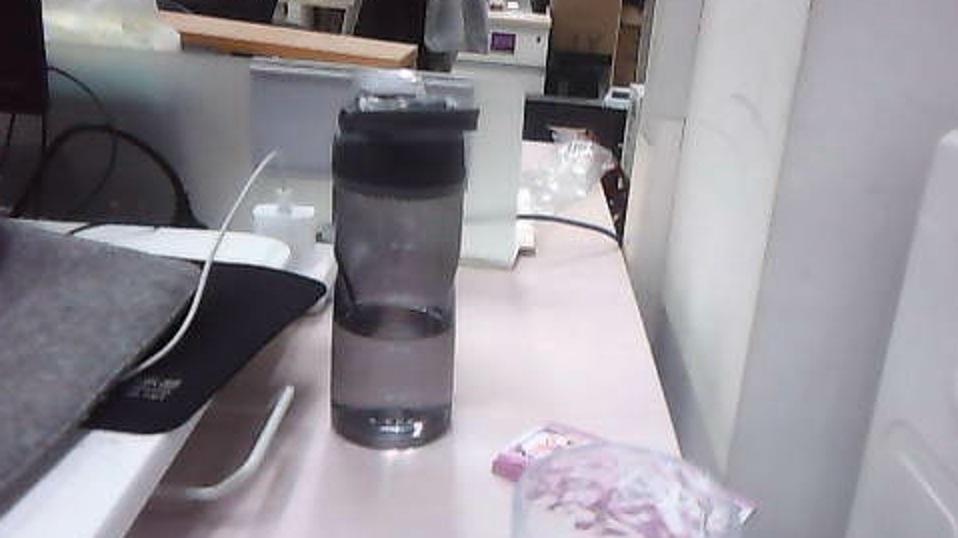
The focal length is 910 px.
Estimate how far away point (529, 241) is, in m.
0.88
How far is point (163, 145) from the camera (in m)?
0.75
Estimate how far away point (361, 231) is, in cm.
47.5
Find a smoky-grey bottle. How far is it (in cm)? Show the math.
Location: (397, 275)
Endpoints: (377, 446), (410, 74)
Apparent size = √((410 − 377)² + (446 − 74)²) = 373 px
Real size ≈ 21.0 cm
Depth = focal length × real size / apparent size = 910 × 21.0 / 373 = 51.2 cm
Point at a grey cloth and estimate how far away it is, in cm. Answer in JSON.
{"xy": [3, 355], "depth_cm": 41.1}
